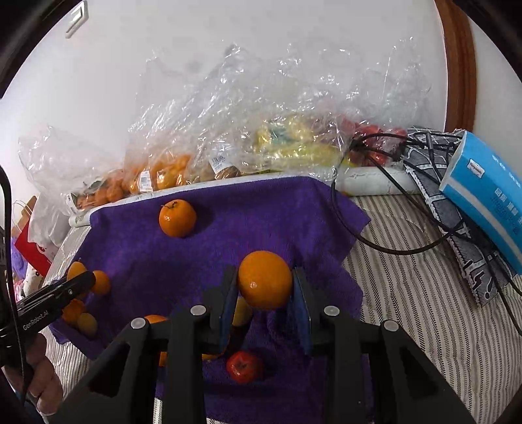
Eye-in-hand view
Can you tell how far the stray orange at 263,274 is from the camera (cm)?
10.2
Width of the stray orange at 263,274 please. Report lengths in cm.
2.9
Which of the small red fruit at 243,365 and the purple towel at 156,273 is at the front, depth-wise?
small red fruit
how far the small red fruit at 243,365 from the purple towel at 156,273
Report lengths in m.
0.140
